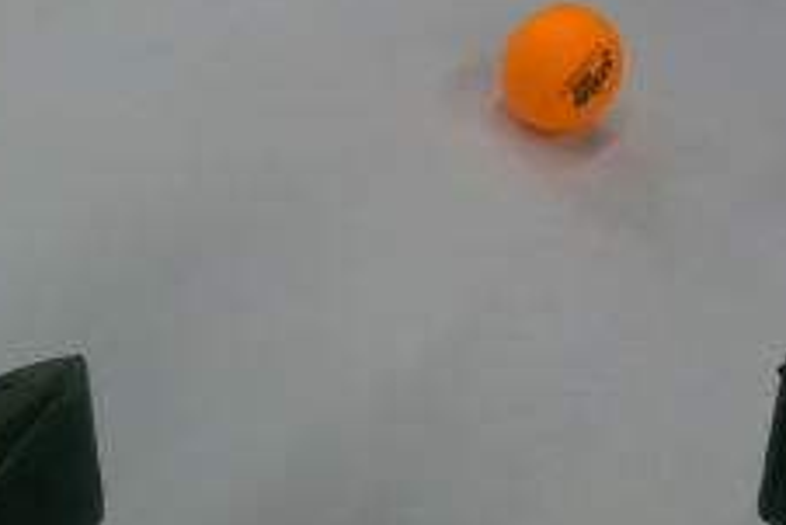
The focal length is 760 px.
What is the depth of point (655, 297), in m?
0.22
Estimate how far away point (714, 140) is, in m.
0.27
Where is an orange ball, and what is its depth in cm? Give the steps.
Position in the image: (561, 67)
Endpoints: (561, 5), (561, 130)
Apparent size = 130 - 5 = 125 px
Actual size: about 3.8 cm
Distance from the camera = focal length * actual size / apparent size = 760 * 3.8 / 125 = 23.1 cm
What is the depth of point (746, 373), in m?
0.21
